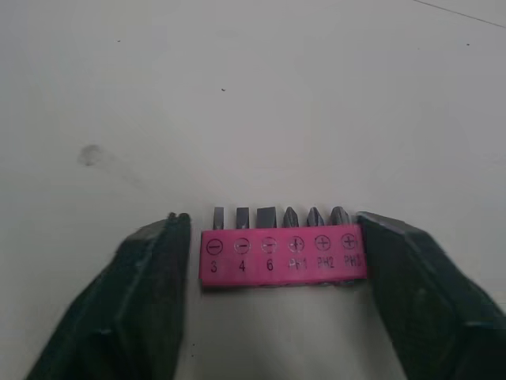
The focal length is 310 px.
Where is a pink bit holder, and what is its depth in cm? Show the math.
Location: (284, 256)
Endpoints: (200, 259), (363, 252)
Size in the image = sqrt((363 - 200)**2 + (259 - 252)**2) = 163 px
Actual size ~ 4.7 cm
Depth = focal length * actual size / size in the image = 310 * 4.7 / 163 = 8.9 cm
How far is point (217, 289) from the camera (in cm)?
9.1
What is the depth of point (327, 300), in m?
0.091
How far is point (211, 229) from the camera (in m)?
0.100
